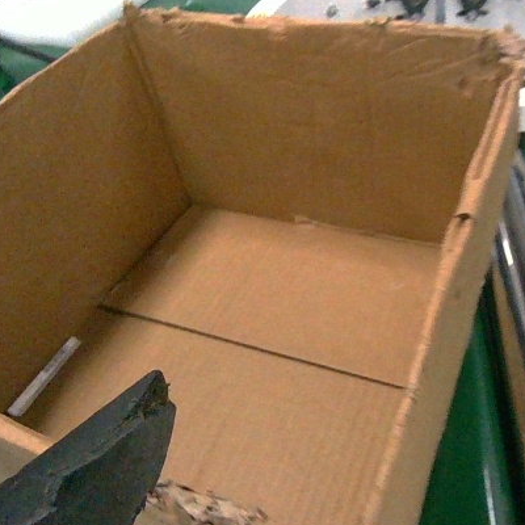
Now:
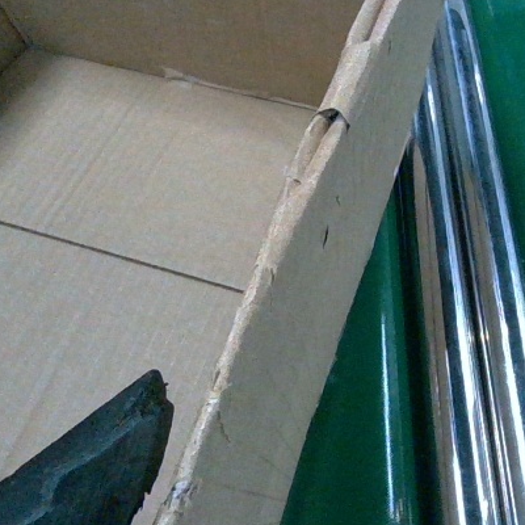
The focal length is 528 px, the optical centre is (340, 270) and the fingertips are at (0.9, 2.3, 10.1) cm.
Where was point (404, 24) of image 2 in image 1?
[496, 170]
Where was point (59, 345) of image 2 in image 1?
[221, 417]
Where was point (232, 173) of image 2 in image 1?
[351, 290]
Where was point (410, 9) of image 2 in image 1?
[498, 162]
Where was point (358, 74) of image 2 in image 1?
[476, 196]
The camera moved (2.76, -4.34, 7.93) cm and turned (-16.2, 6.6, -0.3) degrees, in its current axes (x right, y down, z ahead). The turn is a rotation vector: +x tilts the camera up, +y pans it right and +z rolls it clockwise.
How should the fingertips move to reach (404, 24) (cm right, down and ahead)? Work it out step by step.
Match in image 1: (496, 170)
Lens distortion: small
Without the rotation = (496, 170) rotated by (16.2, -6.6, 0.3) degrees = (444, 8)
Shift in x = 444 - 404 = 40 px
Pixels from centre = 444 - 340 = 104 px
Depth = (focal length * move right - pixels from centre * move ahead) / shift = (528 * 2.76 - 104 * 7.93) / 40 = (1457.28 - 824.72) / 40 = 632.56 / 40 = 15.8 cm
Right of the camera = (x - centre x) * depth / focal length = (404 - 340) * 15.8 / 528 = 1.9 cm
Down from the camera = (y - centre y) * depth / focal length = (24 - 270) * 15.8 / 528 = -7.4 cm
Offset = (right, down, depth) - fingertips = (1.9, -7.4, 15.8) - (0.9, 2.3, 10.1) = (1.0, -9.7, 5.7) cm
Between the fingers? no
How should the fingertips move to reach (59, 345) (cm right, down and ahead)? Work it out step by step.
Match in image 1: (221, 417)
Lens distortion: small
Without the rotation = (221, 417) rotated by (16.2, -6.6, 0.3) degrees = (160, 265)
Shift in x = 160 - 59 = 101 px
Pixels from centre = 160 - 340 = -180 px
Depth = (focal length * move right - pixels from centre * move ahead) / shift = (528 * 2.76 - (-180) * 7.93) / 101 = (1457.28 - (-1427.4)) / 101 = 2884.68 / 101 = 28.6 cm
Right of the camera = (x - centre x) * depth / focal length = (59 - 340) * 28.6 / 528 = -15.2 cm
Down from the camera = (y - centre y) * depth / focal length = (345 - 270) * 28.6 / 528 = 4.1 cm
Offset = (right, down, depth) - fingertips = (-15.2, 4.1, 28.6) - (0.9, 2.3, 10.1) = (-16.1, 1.8, 18.5) cm
Between the fingers? no
